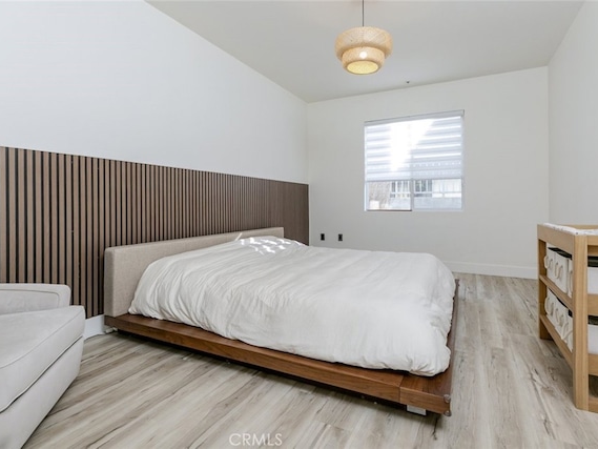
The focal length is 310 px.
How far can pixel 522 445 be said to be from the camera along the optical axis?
127cm

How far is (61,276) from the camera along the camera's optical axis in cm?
225

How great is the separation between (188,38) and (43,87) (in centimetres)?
157

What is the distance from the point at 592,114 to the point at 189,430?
3798 mm

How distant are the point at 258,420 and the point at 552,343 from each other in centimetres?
214

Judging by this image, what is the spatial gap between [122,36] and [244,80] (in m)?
1.65

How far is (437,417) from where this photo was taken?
4.74 ft

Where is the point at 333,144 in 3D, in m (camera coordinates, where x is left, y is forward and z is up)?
(-0.62, 5.45, 1.41)

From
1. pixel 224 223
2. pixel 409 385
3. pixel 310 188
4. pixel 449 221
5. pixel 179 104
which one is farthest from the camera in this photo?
pixel 310 188

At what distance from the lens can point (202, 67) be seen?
341 cm

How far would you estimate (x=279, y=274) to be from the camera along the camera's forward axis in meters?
2.21

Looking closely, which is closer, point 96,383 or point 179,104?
point 96,383

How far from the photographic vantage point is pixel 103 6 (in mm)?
2456

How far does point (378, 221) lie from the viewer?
16.8 feet

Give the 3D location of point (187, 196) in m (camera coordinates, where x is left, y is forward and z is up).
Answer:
(1.14, 3.23, 0.29)

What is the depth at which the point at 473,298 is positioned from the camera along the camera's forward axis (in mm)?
3271

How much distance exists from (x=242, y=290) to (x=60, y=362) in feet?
3.08

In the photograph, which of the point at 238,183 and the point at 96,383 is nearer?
the point at 96,383

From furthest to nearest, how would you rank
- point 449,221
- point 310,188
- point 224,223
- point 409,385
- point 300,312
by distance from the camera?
point 310,188, point 449,221, point 224,223, point 300,312, point 409,385

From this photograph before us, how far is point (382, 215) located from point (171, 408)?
419 cm

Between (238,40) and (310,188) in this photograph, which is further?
(310,188)

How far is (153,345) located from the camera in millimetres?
2311

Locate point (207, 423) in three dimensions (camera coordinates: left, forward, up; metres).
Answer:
(0.43, 1.47, -0.93)
